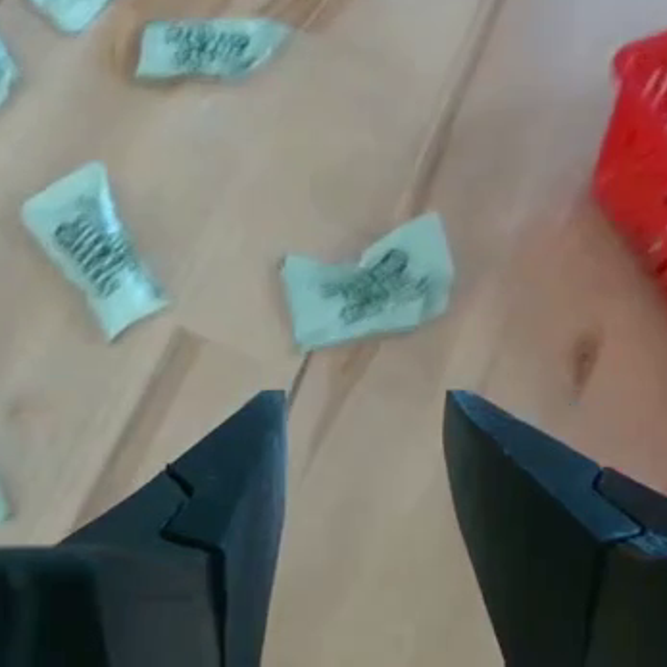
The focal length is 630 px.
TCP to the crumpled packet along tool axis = 99 millimetres
